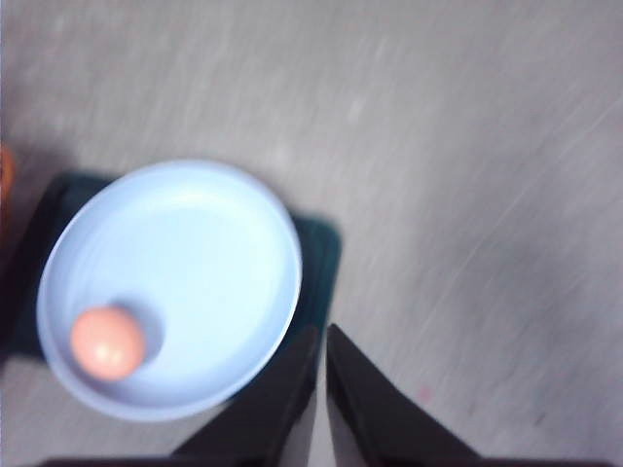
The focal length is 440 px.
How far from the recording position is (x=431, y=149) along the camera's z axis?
1.449 ft

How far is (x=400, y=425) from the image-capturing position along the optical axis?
0.240 feet

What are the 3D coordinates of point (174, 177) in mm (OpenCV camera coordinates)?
(-126, -48, 382)

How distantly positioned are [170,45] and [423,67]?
0.276 m

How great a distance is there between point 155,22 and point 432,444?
1.760 feet

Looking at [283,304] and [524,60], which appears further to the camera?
[524,60]

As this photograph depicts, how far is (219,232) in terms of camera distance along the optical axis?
38.3 centimetres

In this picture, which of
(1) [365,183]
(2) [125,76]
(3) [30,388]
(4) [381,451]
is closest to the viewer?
(4) [381,451]

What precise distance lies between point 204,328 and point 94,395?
8.7cm

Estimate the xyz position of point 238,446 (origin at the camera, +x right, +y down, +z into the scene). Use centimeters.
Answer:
(-1.2, 3.3, 6.8)

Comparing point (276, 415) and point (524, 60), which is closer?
point (276, 415)

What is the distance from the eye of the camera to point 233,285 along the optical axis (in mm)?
368

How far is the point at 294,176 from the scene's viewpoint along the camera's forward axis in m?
0.422

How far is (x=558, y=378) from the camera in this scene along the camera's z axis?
35.7cm

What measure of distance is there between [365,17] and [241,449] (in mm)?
526

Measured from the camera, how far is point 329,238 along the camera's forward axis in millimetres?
391

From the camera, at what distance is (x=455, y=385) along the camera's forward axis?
35.1 cm

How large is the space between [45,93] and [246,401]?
48.1cm

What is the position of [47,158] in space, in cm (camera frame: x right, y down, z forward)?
(-25.6, -7.0, 41.6)

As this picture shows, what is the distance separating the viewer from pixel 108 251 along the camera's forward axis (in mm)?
372

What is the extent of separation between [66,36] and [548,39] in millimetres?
537

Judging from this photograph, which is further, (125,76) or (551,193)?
(125,76)

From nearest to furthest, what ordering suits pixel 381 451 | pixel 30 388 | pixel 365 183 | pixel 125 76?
pixel 381 451
pixel 30 388
pixel 365 183
pixel 125 76
